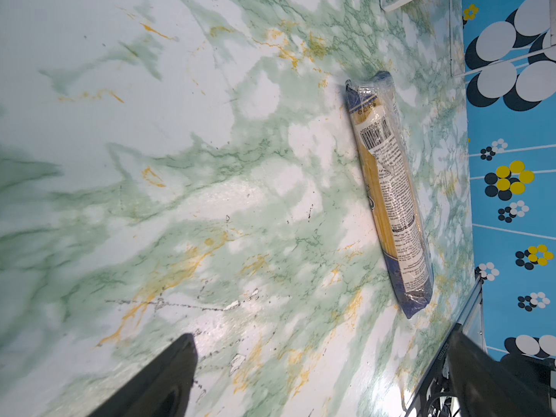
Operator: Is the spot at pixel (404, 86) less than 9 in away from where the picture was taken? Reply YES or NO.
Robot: NO
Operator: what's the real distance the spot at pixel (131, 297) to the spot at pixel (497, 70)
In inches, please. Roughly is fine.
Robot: 30 in
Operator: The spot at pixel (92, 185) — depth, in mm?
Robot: 133 mm
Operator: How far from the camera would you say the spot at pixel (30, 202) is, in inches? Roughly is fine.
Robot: 5 in
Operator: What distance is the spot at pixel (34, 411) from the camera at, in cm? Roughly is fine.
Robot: 13 cm
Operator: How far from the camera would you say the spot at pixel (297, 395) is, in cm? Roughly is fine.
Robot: 21 cm
